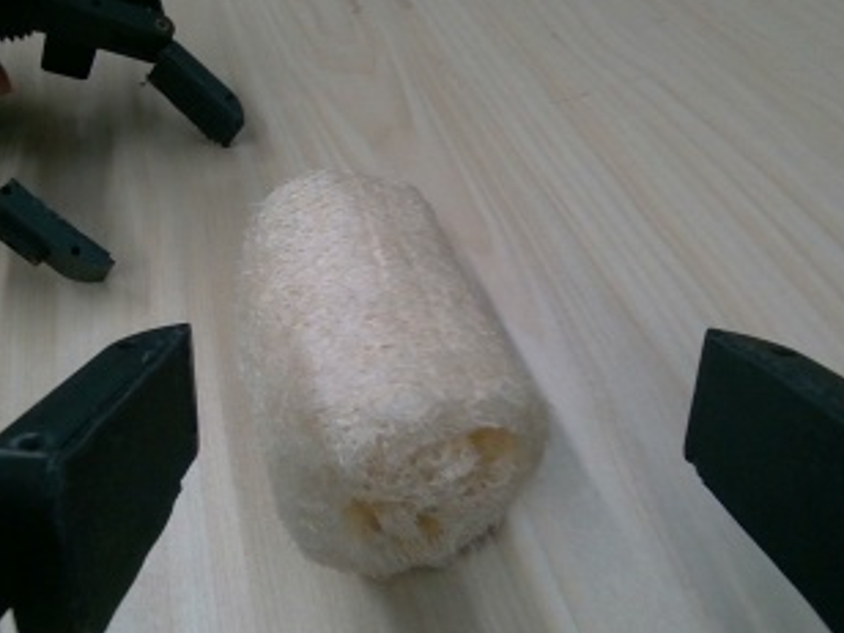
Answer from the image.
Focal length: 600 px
Give me the depth of the pale loofah sponge. Measure in cm.
11.4cm

the pale loofah sponge how wide
Measure in cm.
5.9cm

how long is the thing, the pale loofah sponge
Measure in cm.
10.0cm

